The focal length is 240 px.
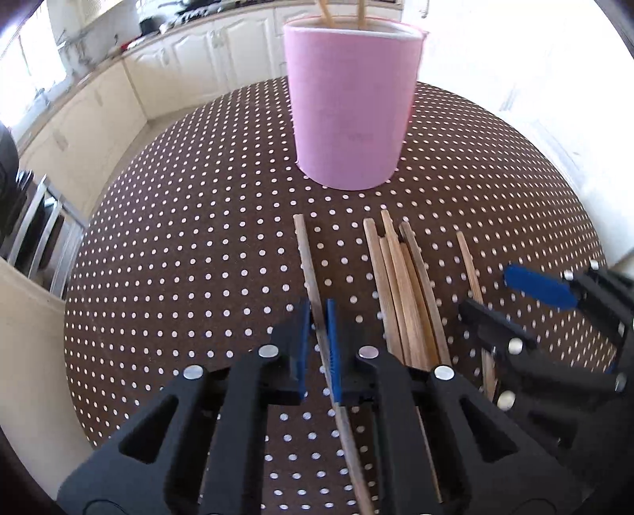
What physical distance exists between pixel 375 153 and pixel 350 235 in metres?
0.054

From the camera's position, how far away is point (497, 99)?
33.0 cm

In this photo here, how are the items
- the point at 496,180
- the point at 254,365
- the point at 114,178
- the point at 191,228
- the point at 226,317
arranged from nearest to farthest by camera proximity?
the point at 254,365, the point at 226,317, the point at 191,228, the point at 496,180, the point at 114,178

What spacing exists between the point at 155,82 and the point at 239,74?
680mm

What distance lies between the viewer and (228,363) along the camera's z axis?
0.115 metres

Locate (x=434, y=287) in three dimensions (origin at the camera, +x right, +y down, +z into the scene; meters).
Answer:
(0.069, 0.025, 0.135)

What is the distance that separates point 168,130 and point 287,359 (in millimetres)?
295

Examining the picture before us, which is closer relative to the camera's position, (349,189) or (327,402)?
(327,402)

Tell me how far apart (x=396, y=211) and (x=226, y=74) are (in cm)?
178.1

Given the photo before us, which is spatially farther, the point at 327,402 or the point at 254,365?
the point at 327,402

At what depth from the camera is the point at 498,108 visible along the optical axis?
339mm

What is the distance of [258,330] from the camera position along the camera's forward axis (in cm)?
12.5

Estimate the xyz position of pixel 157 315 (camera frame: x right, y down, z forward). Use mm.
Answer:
(-103, 44, 127)

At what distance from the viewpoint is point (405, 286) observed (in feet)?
0.425

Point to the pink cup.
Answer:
(351, 111)

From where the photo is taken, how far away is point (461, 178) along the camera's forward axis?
18.0 centimetres

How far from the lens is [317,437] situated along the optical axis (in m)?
0.095

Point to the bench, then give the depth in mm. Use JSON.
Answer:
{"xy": [178, 238], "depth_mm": 155}

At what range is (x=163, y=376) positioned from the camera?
4.25 inches
